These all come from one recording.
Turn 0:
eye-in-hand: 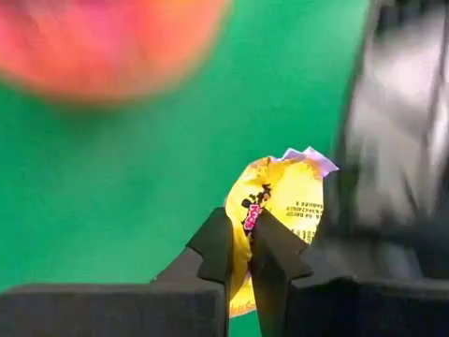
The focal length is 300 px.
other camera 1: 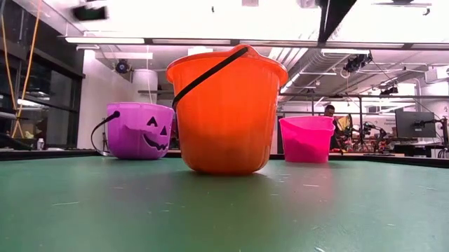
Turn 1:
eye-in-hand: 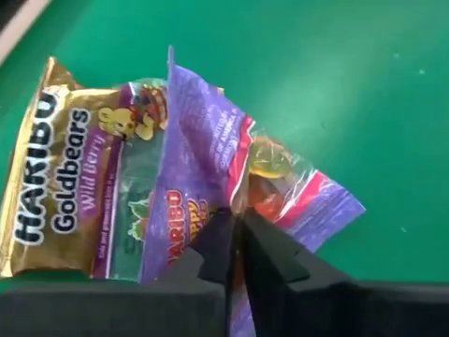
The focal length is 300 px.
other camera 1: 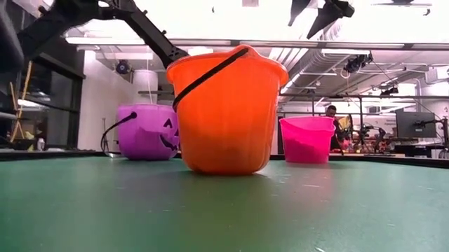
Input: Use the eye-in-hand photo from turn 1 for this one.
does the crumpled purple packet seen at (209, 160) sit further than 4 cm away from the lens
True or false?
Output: true
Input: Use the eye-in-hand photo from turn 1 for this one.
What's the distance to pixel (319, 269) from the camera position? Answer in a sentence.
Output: Seen from the camera, pixel (319, 269) lies at a depth of 6.4 cm.
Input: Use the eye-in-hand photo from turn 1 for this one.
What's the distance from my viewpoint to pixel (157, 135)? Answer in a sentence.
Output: Along the camera's viewing axis, pixel (157, 135) is 10.0 cm out.
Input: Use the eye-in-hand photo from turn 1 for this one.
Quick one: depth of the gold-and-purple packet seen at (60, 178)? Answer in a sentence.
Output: The range from the camera to the gold-and-purple packet seen at (60, 178) is 9.0 cm.
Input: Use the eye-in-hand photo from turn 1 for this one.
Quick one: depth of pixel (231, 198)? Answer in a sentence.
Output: The distance from the camera to pixel (231, 198) is 9.8 cm.
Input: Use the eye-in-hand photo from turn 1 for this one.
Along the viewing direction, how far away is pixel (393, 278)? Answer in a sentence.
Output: Seen from the camera, pixel (393, 278) lies at a depth of 11.9 cm.
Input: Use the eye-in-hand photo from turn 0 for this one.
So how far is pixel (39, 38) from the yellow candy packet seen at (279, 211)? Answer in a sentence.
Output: Between pixel (39, 38) and the yellow candy packet seen at (279, 211), the distance is 19.1 cm.
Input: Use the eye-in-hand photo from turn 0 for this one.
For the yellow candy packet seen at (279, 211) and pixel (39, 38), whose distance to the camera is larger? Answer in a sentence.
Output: Measured from the camera, the farther of the yellow candy packet seen at (279, 211) and pixel (39, 38) is pixel (39, 38).
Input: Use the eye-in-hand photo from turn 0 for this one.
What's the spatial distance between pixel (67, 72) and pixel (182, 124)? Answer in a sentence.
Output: Measured point to point, pixel (67, 72) and pixel (182, 124) are 10.4 cm apart.
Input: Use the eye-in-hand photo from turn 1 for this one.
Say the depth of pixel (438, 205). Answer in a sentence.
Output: In camera coordinates, pixel (438, 205) has a depth of 12.4 cm.
